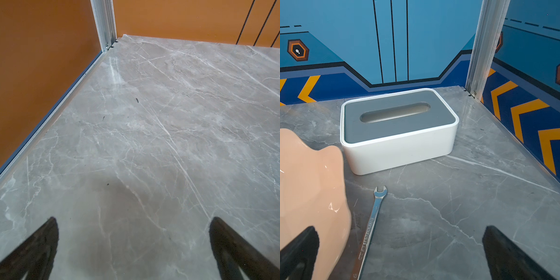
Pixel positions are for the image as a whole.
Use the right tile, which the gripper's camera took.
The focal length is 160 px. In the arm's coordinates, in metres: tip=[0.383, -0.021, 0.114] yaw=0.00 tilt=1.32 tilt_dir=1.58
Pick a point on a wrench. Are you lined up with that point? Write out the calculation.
Wrench: at (371, 232)
Going straight down, the gripper lands at: (405, 279)
Gap right in the image ≈ -0.040 m
Gap up in the image ≈ 0.042 m
Image right, in the arm's axes = (cos(yaw), sin(yaw)) = (cos(0.00), sin(0.00)) = (1.000, 0.000)
Image up, in the arm's axes = (-sin(yaw), cos(yaw)) = (0.000, 1.000)
Move = gap right · image right + gap up · image up = -0.040 · (1.000, 0.000) + 0.042 · (0.000, 1.000) = (-0.040, 0.042) m
Target = tip + move = (0.383, -0.021) + (-0.040, 0.042) = (0.343, 0.021) m
Length of the move = √((-0.040)² + 0.042²) = 0.058 m
Lined up (within 0.02 m)? 0.058 ≥ 0.02, so no
